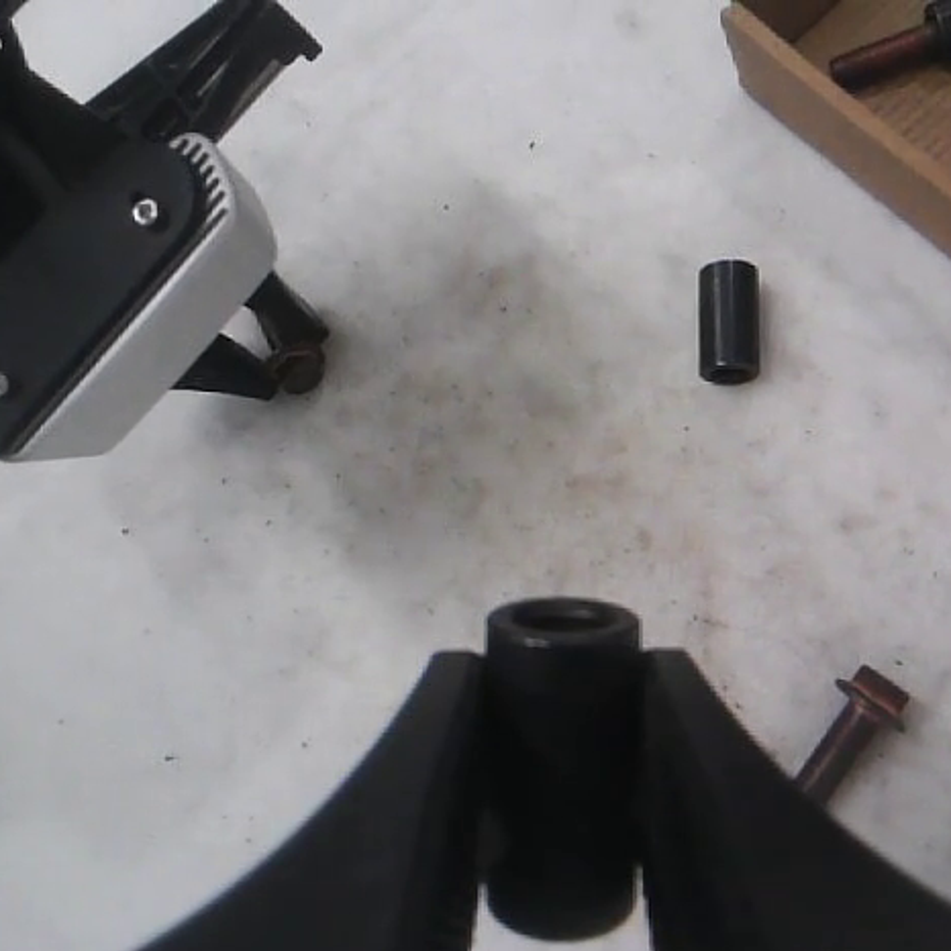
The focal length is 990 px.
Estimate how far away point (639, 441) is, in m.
0.305
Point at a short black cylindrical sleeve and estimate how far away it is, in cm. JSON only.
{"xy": [562, 817], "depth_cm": 10.7}
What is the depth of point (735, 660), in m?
0.281
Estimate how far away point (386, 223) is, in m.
0.350
